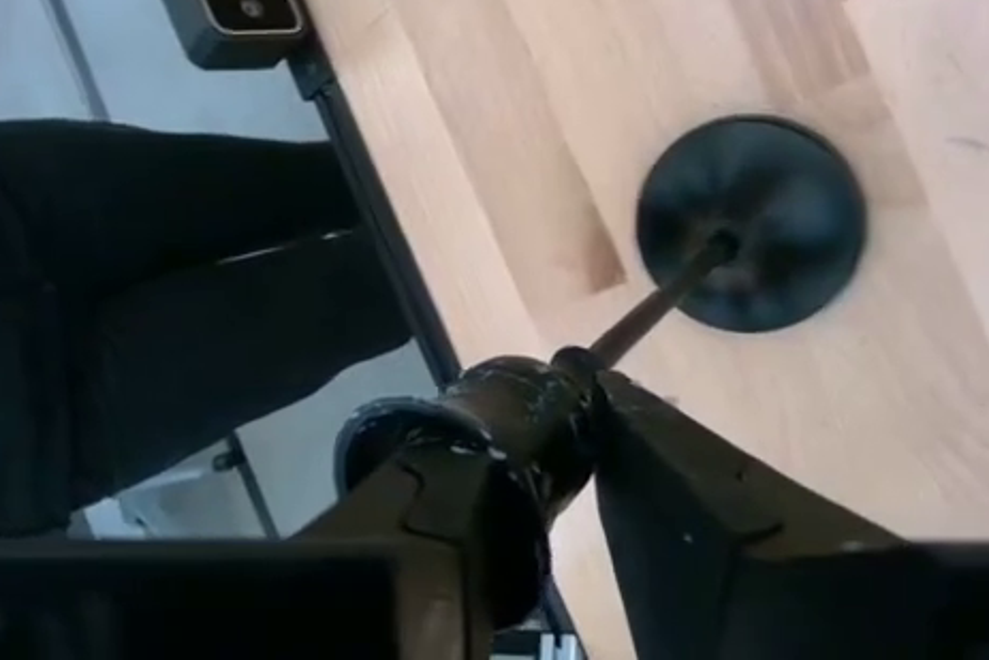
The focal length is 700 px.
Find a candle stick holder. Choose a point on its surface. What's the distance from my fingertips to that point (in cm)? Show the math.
Where the fingertips would meet: pixel (543, 398), depth: about 10.9 cm
Candle stick holder: pixel (752, 225), depth: about 20.5 cm
Forward = object depth - fingertip depth = 20.5 - 10.9 = 9.6 cm
Right of the fingertips: about 7.1 cm
Down from the fingertips: about -3.5 cm
Distance = sqrt(forward^2 + right^2 + down^2) = sqrt(9.6^2 + 7.1^2 + (-3.5)^2) = 12.4 cm
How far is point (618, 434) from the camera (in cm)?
8.9
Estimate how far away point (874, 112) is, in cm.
19.0
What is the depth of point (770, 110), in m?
0.204
